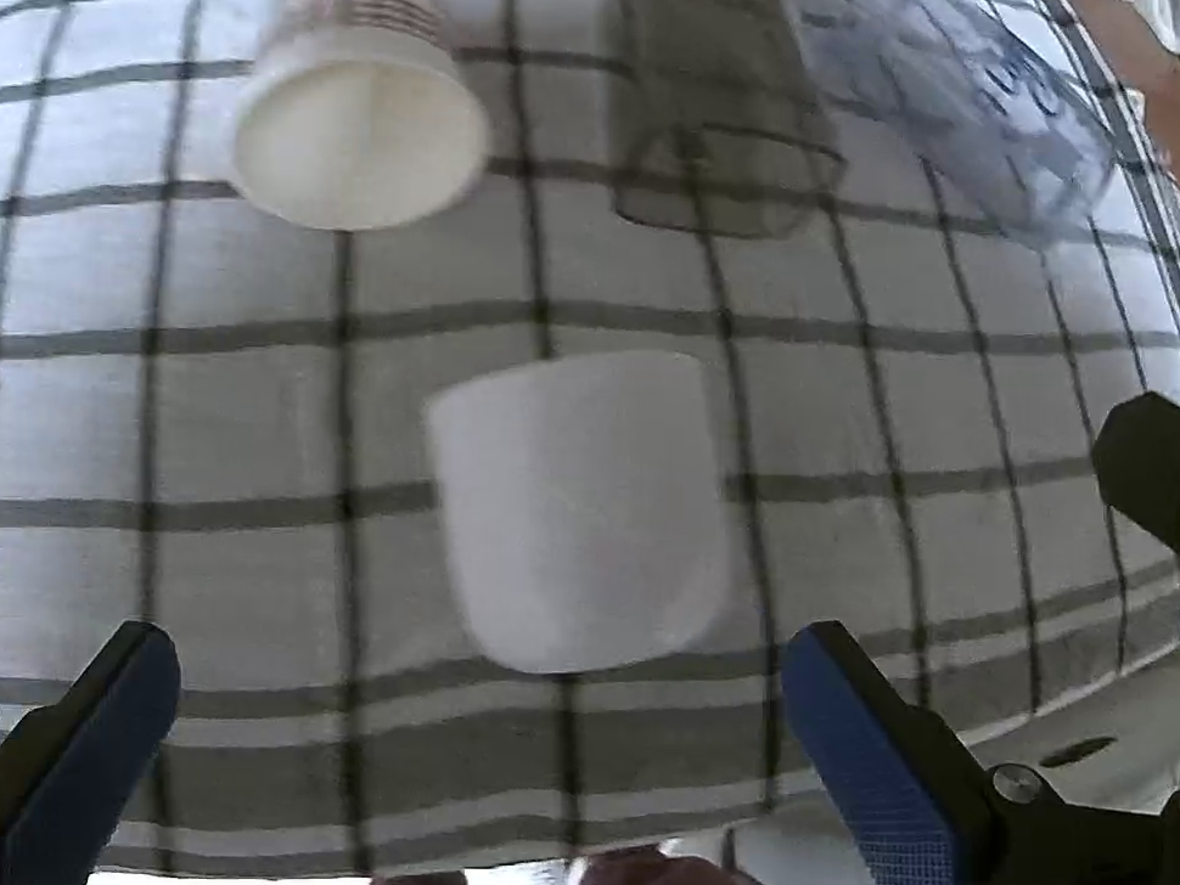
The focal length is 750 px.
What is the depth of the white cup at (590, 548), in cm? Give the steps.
True size ≈ 6.9 cm
Edges: (556, 358), (612, 668)
Size in pixels = √((612 − 556)² + (668 − 358)²) = 315 px
Depth = focal length × true size ÷ size in pixels = 750 × 6.9 ÷ 315 = 16.4 cm
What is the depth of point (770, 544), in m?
0.212
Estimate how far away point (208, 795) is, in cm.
17.9
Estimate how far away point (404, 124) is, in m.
0.190
